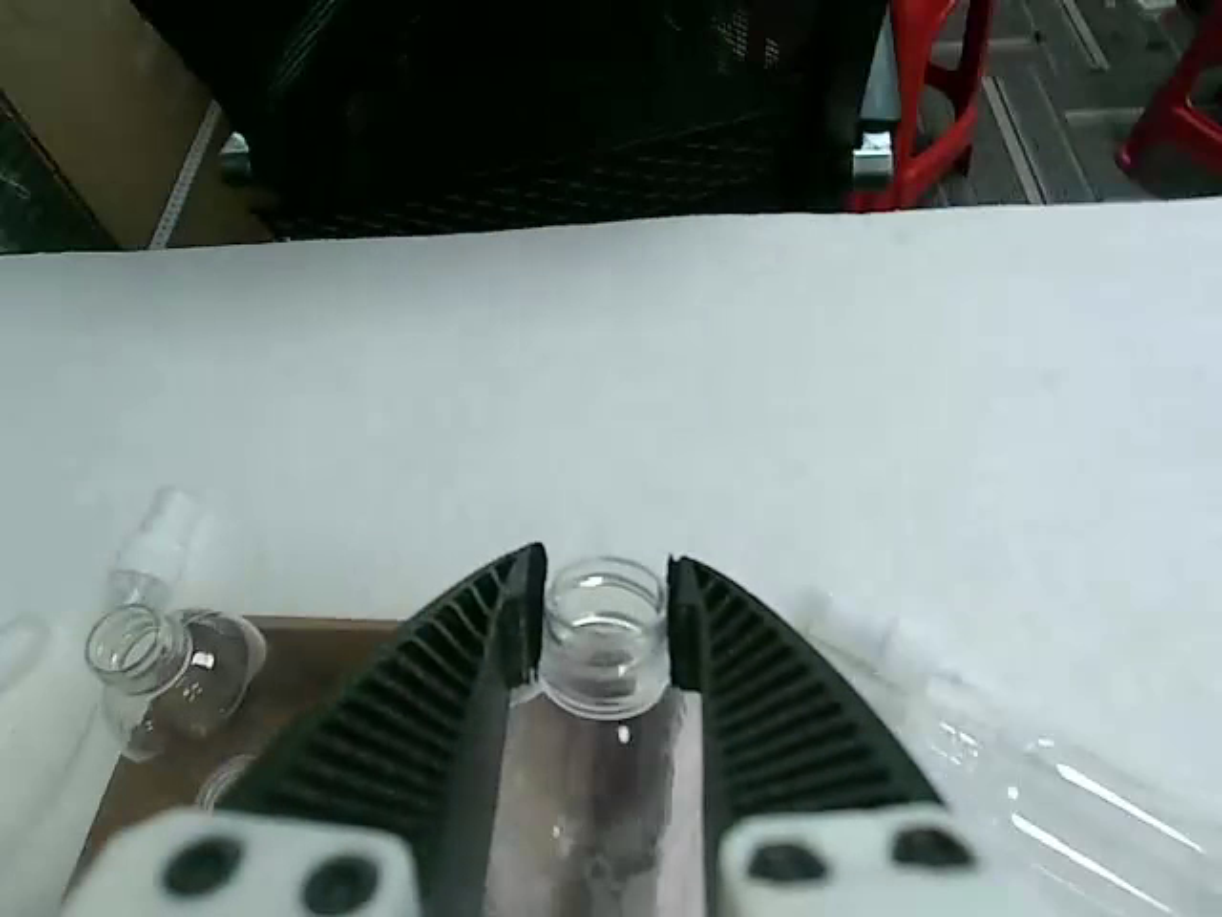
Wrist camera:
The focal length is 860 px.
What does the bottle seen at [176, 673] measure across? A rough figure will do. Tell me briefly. Around 42 mm, I'd say.
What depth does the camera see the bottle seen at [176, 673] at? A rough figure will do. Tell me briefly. The depth is 209 mm.
